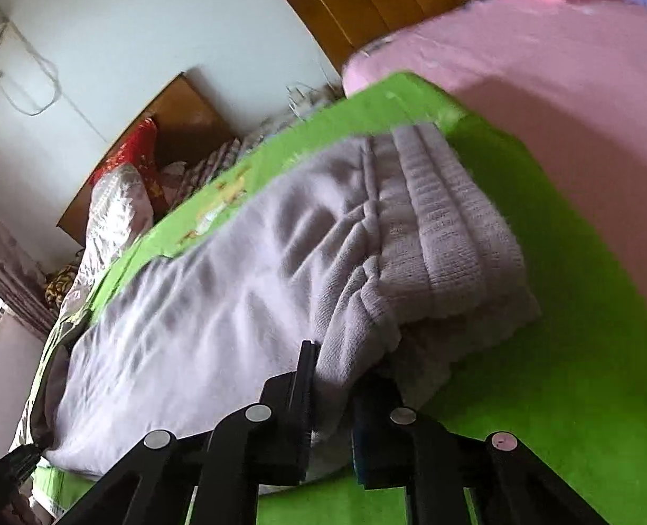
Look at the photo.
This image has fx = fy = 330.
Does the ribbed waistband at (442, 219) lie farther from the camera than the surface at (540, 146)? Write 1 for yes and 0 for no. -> 0
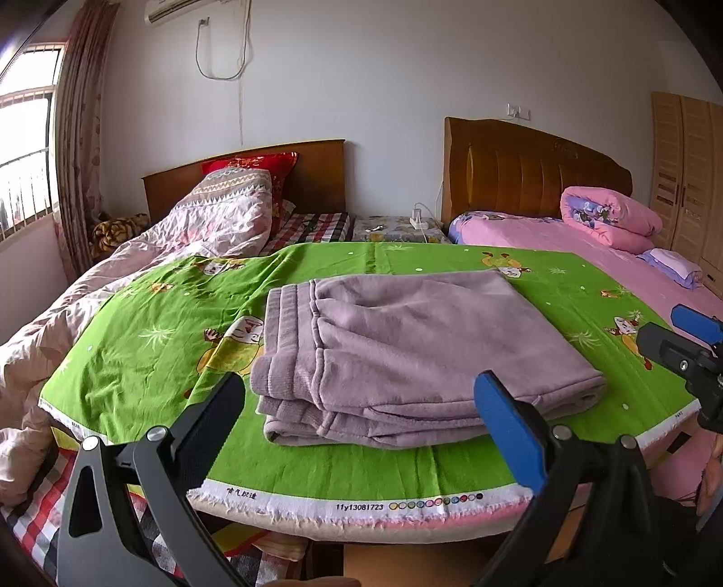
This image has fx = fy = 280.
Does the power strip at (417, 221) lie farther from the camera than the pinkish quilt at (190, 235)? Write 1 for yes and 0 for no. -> 1
